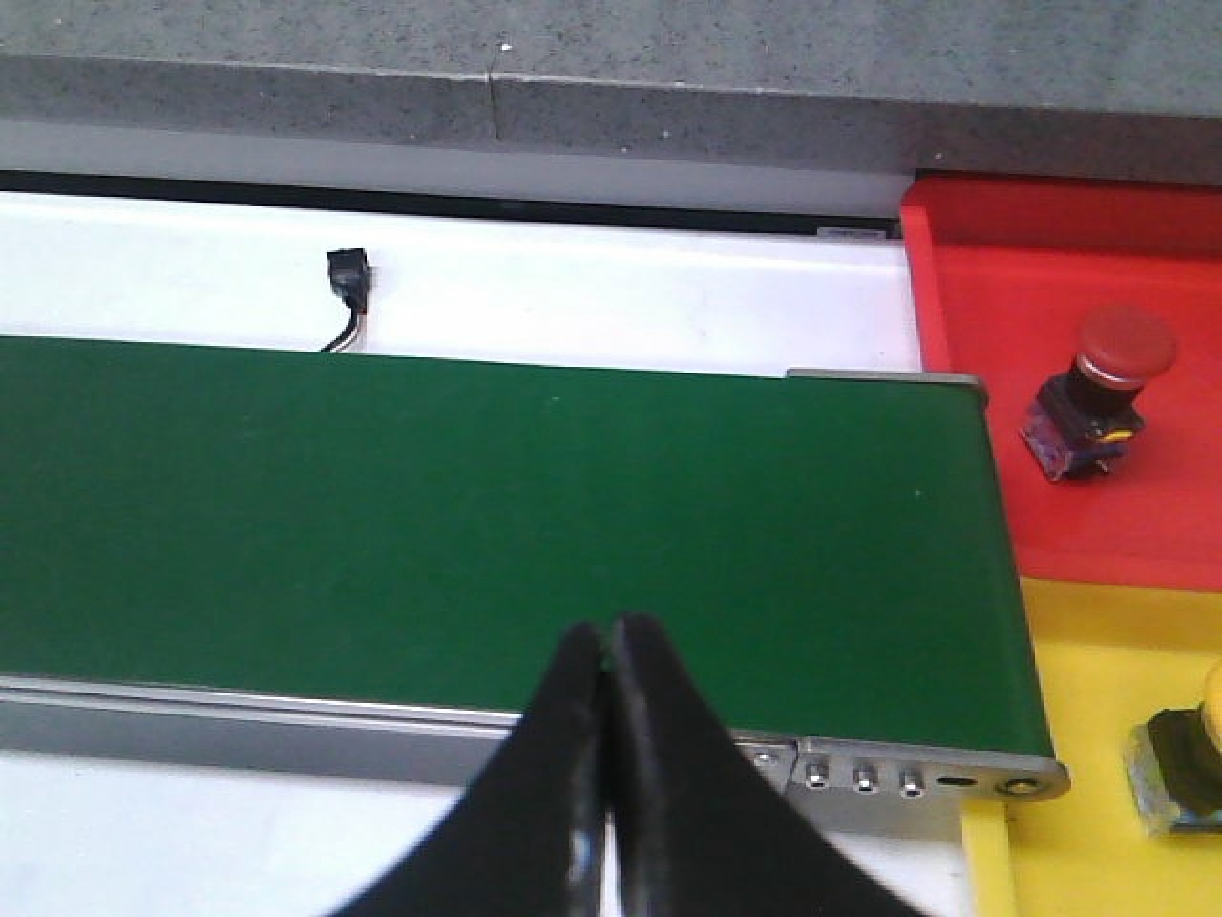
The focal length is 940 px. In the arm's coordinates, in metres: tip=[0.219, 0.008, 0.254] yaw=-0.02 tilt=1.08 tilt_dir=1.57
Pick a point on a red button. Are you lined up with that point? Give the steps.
Red button: at (1127, 342)
Spot straight below the gripper: below the picture
Gap right in the picture ≈ 0.196 m
Gap up in the picture ≈ 0.220 m
Picture right, in the arm's axes = (cos(yaw), sin(yaw)) = (cos(-0.02), sin(-0.02)) = (1.000, -0.020)
Picture up, in the arm's axes = (-sin(yaw), cos(yaw)) = (0.020, 1.000)
Move = gap right · picture right + gap up · picture up = 0.196 · (1.000, -0.020) + 0.220 · (0.020, 1.000) = (0.200, 0.216) m
Target = tip + move = (0.219, 0.008) + (0.200, 0.216) = (0.419, 0.224) m
Length of the move = √(0.200² + 0.216²) = 0.294 m
Lined up (within 0.02 m)? 0.294 ≥ 0.02, so no
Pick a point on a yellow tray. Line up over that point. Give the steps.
Yellow tray: at (1121, 650)
Spot straight below the gripper: below the picture
Gap right in the picture ≈ 0.187 m
Gap up in the picture ≈ 0.130 m
Picture right, in the arm's axes = (cos(yaw), sin(yaw)) = (cos(-0.02), sin(-0.02)) = (1.000, -0.020)
Picture up, in the arm's axes = (-sin(yaw), cos(yaw)) = (0.020, 1.000)
Move = gap right · picture right + gap up · picture up = 0.187 · (1.000, -0.020) + 0.130 · (0.020, 1.000) = (0.190, 0.126) m
Target = tip + move = (0.219, 0.008) + (0.190, 0.126) = (0.409, 0.134) m
Length of the move = √(0.190² + 0.126²) = 0.228 m
Lined up before the move (within 0.02 m)? 0.228 ≥ 0.02, so no
